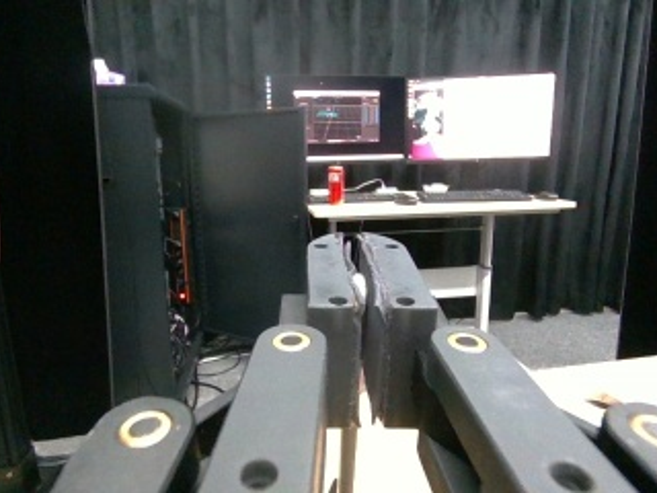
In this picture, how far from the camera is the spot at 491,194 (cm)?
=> 182cm
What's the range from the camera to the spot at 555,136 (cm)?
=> 231cm
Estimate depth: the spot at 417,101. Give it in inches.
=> 74in
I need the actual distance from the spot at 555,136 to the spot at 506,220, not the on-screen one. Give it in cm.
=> 49cm
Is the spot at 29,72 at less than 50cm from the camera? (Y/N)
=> N
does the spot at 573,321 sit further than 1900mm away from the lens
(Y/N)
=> Y
